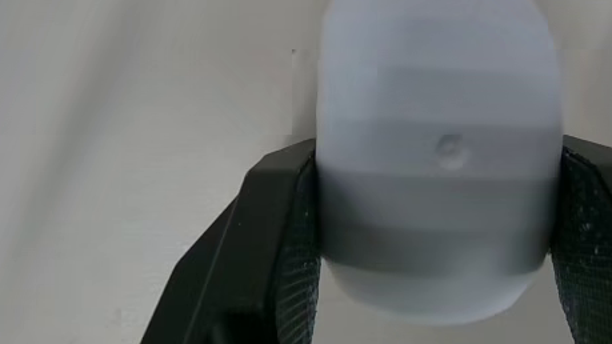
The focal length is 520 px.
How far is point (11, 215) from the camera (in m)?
0.101
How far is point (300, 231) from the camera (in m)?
0.073
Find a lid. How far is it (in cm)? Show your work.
Location: (440, 208)
Opposite edges: (316, 138), (561, 138)
Apparent span = 561 - 316 = 245 px
Real span ≈ 3.9 cm
Depth = focal length * real span / apparent span = 520 * 3.9 / 245 = 8.3 cm
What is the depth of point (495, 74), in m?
0.080
